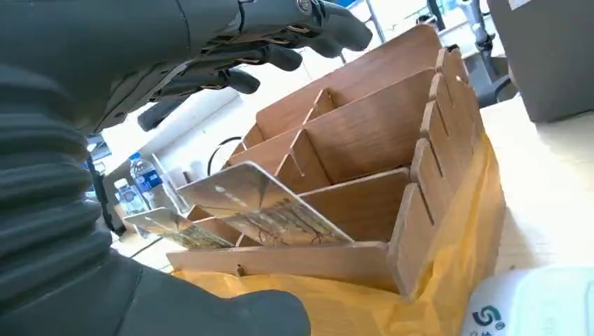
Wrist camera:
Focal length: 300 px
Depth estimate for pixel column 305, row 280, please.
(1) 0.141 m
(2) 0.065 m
(1) 0.141 m
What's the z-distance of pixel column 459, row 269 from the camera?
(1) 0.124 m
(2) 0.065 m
(1) 0.124 m
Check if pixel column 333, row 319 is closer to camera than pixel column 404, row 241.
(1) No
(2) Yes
(1) No
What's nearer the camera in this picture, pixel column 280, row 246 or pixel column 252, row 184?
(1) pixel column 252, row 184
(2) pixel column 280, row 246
(1) pixel column 252, row 184
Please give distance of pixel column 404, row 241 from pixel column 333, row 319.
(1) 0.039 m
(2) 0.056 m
(2) 0.056 m
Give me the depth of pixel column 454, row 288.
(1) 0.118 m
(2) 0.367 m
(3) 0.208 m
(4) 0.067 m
(1) 0.118 m
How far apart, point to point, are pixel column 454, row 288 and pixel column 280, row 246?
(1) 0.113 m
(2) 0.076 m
(2) 0.076 m
